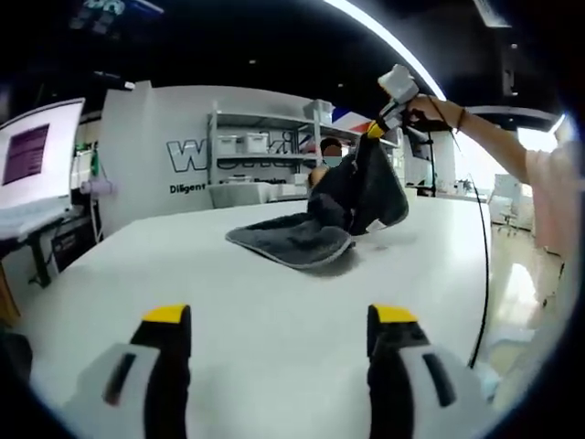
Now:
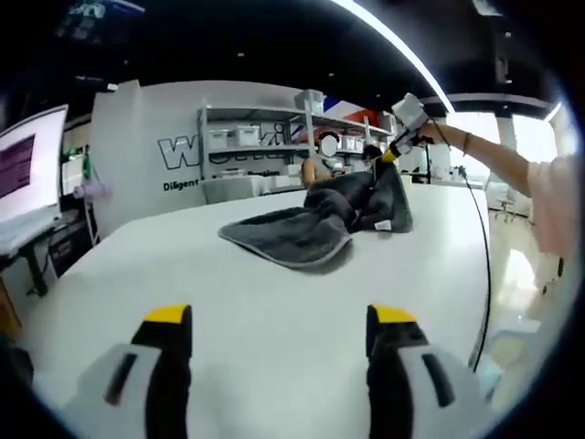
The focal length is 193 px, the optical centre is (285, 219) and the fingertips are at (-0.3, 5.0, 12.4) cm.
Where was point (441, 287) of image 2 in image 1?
[442, 293]
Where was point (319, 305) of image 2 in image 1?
[325, 306]
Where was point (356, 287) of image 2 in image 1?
[359, 291]
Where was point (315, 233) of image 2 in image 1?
[320, 234]
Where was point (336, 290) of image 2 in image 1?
[340, 293]
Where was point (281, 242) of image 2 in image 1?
[287, 246]
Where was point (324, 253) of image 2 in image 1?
[332, 252]
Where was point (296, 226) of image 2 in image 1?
[302, 232]
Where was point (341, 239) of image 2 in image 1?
[346, 239]
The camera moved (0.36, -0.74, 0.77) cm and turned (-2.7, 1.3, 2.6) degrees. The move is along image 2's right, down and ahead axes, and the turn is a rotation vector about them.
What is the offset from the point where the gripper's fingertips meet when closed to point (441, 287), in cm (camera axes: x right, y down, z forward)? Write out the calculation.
Same point in image 1: (442, 293)
Lens distortion: significant, but it mostly cancels in the depth
Without the rotation = (442, 293) rotated by (2.7, -1.3, -2.6) degrees = (435, 275)
Disparity in y = 275 − 287 = -12 px
Pixels from centre = 275 − 219 = 56 px
Depth = (focal length × move down − pixels from centre × move ahead) ÷ disparity = (193 × (-0.74) − 56 × 0.77) ÷ (-12) = (-142.82 − 43.12) ÷ (-12) = -185.94 ÷ (-12) = 15.5 cm
Right of the camera ≈ 17.9 cm
Down from the camera ≈ 7.8 cm
From the fingertips = (right, down, depth) − fingertips = (17.9, 7.8, 15.5) − (-0.3, 5.0, 12.4) = (18.2, 2.8, 3.1) cm
If I closed now, would that point be between the fingertips? no
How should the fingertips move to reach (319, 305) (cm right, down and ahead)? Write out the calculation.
Same point in image 1: (325, 306)
Lens distortion: small
Without the rotation = (325, 306) rotated by (2.7, -1.3, -2.6) degrees = (323, 293)
Disparity in y = 293 − 305 = -12 px
Pixels from centre = 293 − 219 = 74 px
Depth = (focal length × move down − pixels from centre × move ahead) ÷ disparity = (193 × (-0.74) − 74 × 0.77) ÷ (-12) = (-142.82 − 56.98) ÷ (-12) = -199.8 ÷ (-12) = 16.7 cm
Right of the camera ≈ 3.2 cm
Down from the camera ≈ 8.2 cm
From the fingertips = (right, down, depth) − fingertips = (3.2, 8.2, 16.7) − (-0.3, 5.0, 12.4) = (3.5, 3.2, 4.3) cm
If I closed now, would that point be between the fingertips? no
